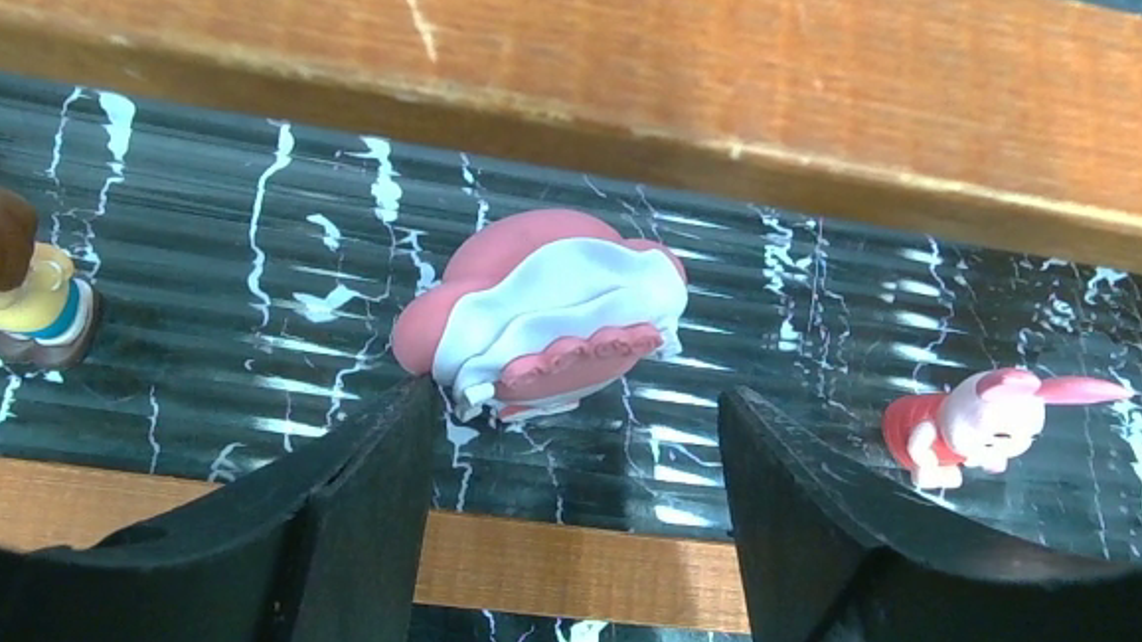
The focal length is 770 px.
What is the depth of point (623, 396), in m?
0.21
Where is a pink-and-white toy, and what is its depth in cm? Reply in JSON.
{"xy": [546, 305], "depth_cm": 13.7}
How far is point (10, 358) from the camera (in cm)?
16.9
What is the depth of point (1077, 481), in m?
0.23
